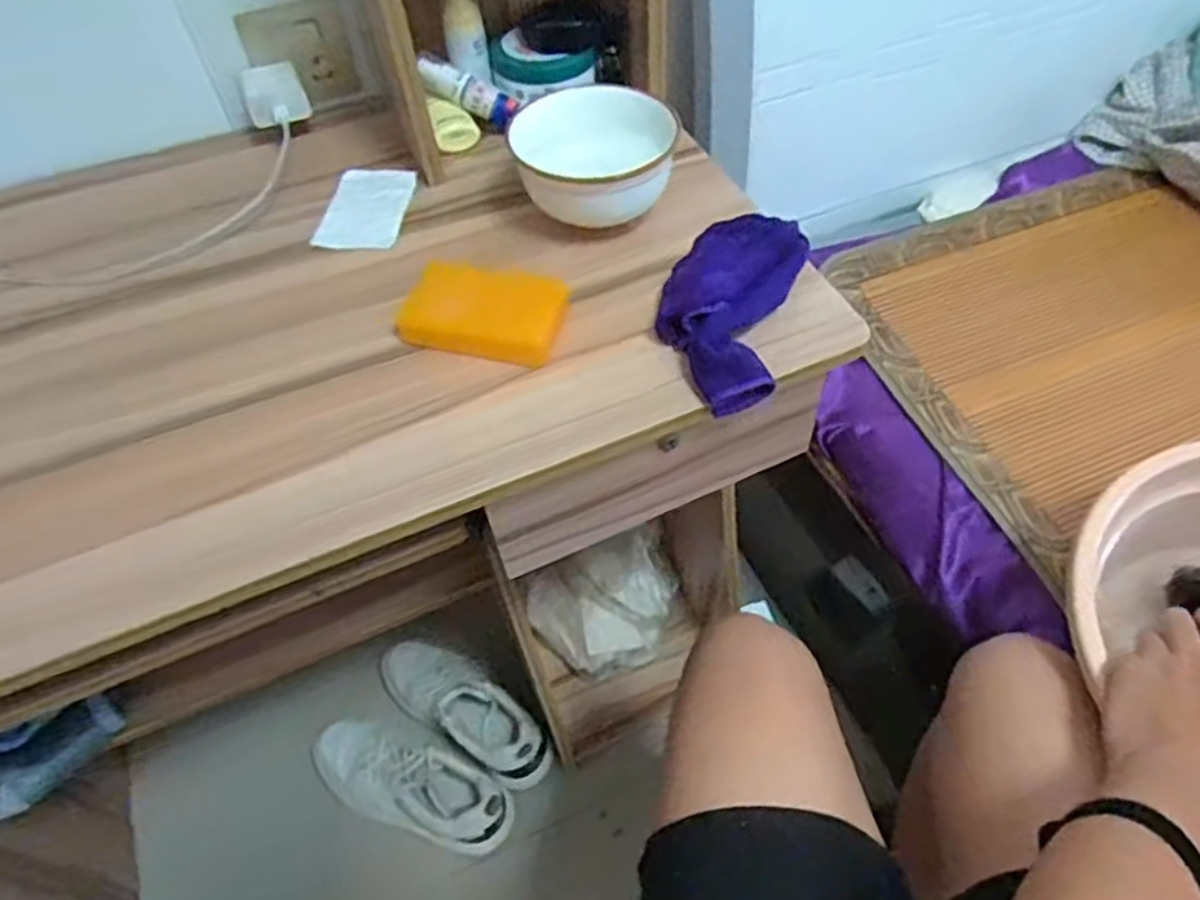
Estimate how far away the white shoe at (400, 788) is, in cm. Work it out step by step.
Opposite edges: (313, 746), (512, 825)
True span across the line of sight: about 28.3 cm
Apparent span = sqrt((512 - 313)^2 + (825 - 746)^2) = 214 px
Focal length: about 790 px
Depth = focal length * true span / apparent span = 790 * 28.3 / 214 = 104.5 cm
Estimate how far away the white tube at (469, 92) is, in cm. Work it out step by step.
Opposite edges: (416, 63), (514, 116)
True span across the line of sight: about 10.0 cm
Apparent span = sqrt((514 - 416)^2 + (116 - 63)^2) = 111 px
Depth = focal length * true span / apparent span = 790 * 10.0 / 111 = 71.2 cm
